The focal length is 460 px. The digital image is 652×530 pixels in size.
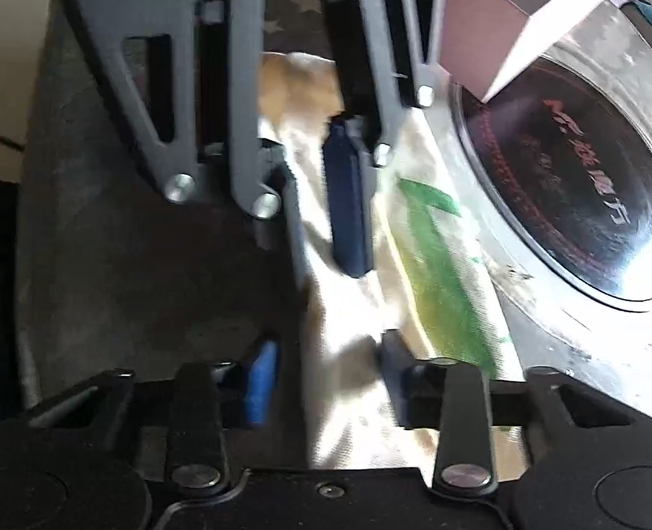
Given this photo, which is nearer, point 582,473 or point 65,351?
point 582,473

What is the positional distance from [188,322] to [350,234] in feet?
0.226

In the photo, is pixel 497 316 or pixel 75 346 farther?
pixel 497 316

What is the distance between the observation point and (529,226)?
0.244 metres

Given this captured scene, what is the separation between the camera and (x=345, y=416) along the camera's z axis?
144 millimetres

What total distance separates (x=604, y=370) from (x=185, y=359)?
0.210 metres

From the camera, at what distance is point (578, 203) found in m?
0.269

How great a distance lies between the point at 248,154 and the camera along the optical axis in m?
0.111

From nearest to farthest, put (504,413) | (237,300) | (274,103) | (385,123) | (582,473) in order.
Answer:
(582,473) → (504,413) → (385,123) → (237,300) → (274,103)

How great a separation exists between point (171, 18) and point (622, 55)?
21.32 inches

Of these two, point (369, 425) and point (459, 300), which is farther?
point (459, 300)

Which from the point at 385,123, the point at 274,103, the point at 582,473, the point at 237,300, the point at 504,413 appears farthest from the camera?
the point at 274,103

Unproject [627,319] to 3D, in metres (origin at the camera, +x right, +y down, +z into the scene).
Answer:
(0.184, 0.037, 0.237)

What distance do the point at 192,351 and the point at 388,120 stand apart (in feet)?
0.350

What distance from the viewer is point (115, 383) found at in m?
0.090

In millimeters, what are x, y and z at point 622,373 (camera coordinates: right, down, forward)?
(166, 64, 215)

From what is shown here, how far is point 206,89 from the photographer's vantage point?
10.7cm

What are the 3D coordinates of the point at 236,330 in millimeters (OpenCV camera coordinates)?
(-34, 25, 171)

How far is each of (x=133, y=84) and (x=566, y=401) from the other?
11.3cm

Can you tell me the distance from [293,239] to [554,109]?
277mm

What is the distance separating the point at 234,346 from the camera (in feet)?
0.551

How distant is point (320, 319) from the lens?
0.543 feet

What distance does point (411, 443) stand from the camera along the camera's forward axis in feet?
0.467
